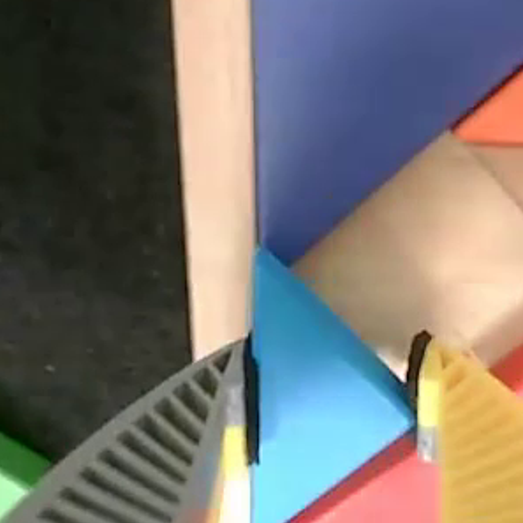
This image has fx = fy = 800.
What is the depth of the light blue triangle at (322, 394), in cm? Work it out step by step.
Actual size ≈ 2.2 cm
Edge pixels: (254, 394), (405, 394)
Apparent size = 405 - 254 = 151 px
Distance from the camera = focal length * actual size / apparent size = 800 * 2.2 / 151 = 11.7 cm
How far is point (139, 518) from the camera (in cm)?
8.8
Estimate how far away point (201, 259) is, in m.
0.122
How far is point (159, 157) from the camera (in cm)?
12.2
